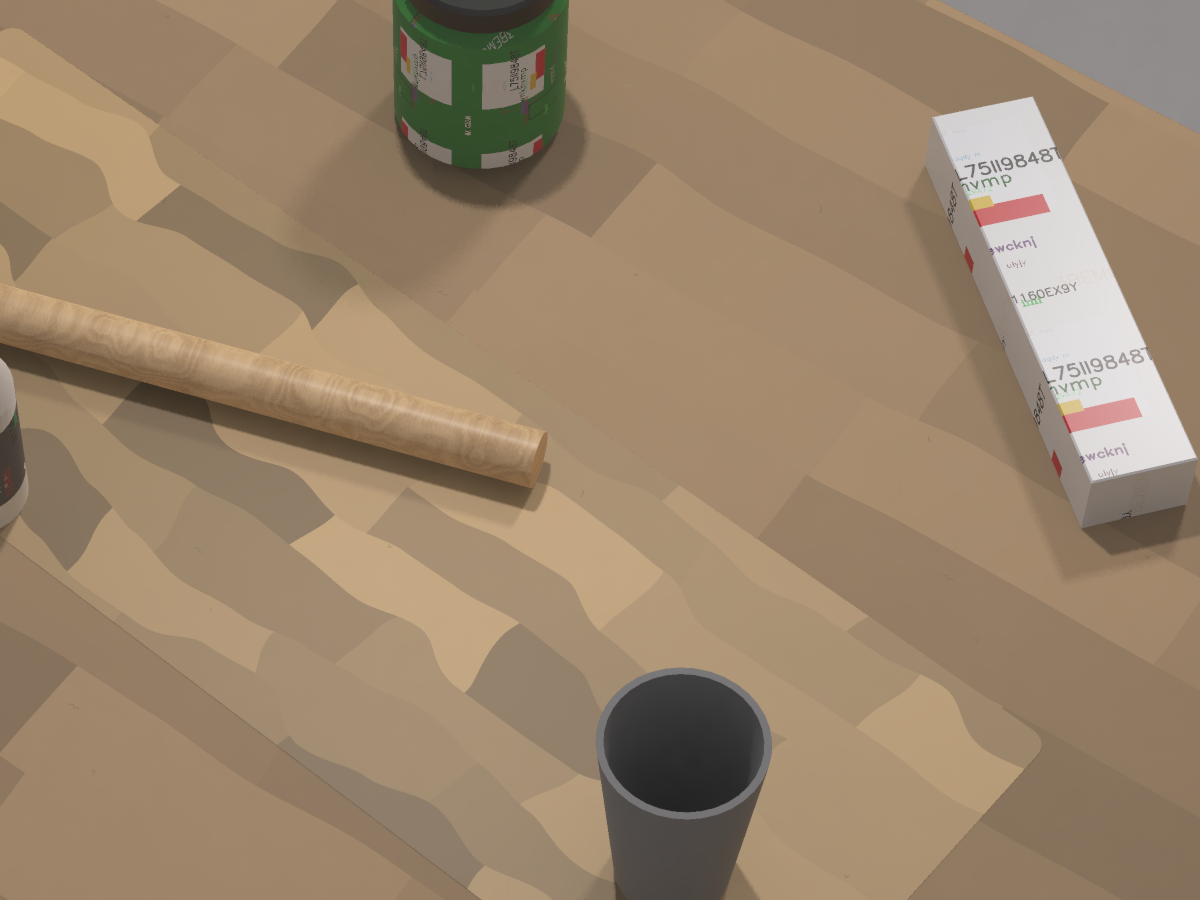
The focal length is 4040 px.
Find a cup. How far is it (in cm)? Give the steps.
Pixel: (680, 768)
Edge pixels: (601, 783), (762, 783)
Size in the image = 762 − 601 = 161 px
True size ≈ 6.1 cm
Distance = focal length × true size / size in the image = 4040 × 6.1 / 161 = 153.1 cm
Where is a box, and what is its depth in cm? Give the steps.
Pixel: (1060, 313)
Edge pixels: (999, 336), (1118, 285)
Size in the image = √((1118 − 999)² + (336 − 285)²) = 129 px
True size ≈ 5.6 cm
Distance = focal length × true size / size in the image = 4040 × 5.6 / 129 = 175.4 cm
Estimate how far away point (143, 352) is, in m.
1.724
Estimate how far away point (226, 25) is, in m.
1.863
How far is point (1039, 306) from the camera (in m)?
1.739
